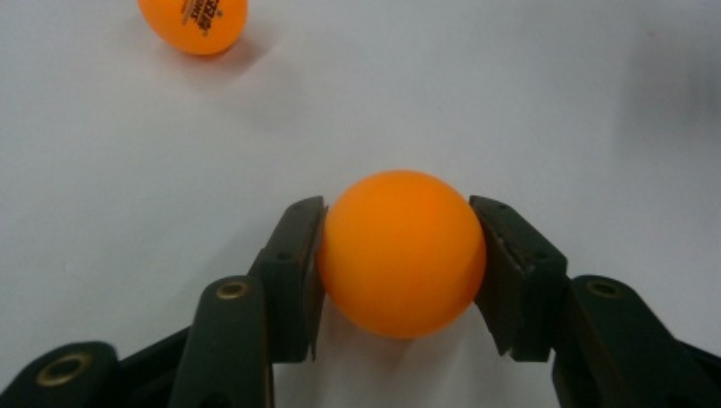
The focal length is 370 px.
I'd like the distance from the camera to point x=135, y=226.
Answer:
approx. 0.115 m
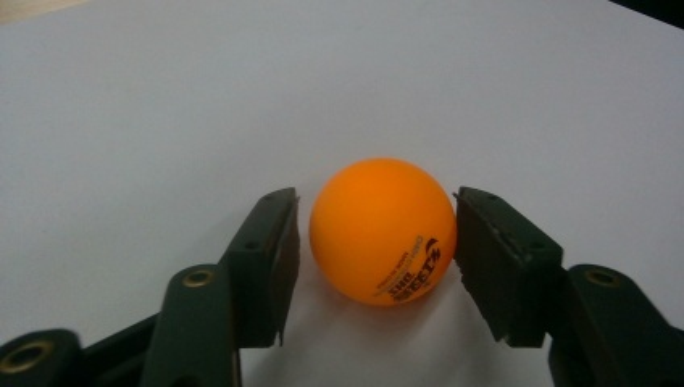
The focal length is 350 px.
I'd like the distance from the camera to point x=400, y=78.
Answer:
approx. 0.170 m
